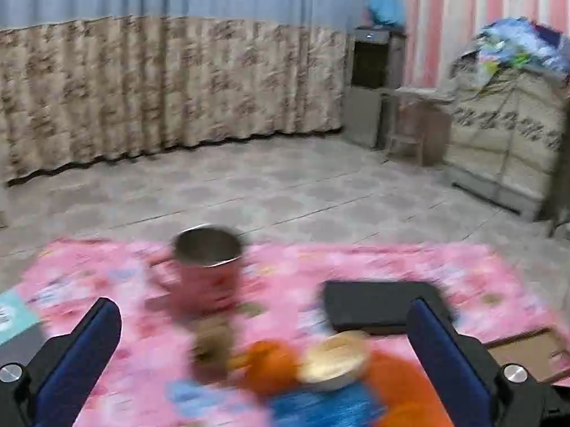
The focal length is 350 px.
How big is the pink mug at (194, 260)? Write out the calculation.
True span ≈ 9.6 cm
Edges: (186, 311), (201, 226)
Span in pixels = √((201 − 186)² + (311 − 226)²) = 86 px
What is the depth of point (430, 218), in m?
1.654
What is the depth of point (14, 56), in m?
1.519
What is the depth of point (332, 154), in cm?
256.5
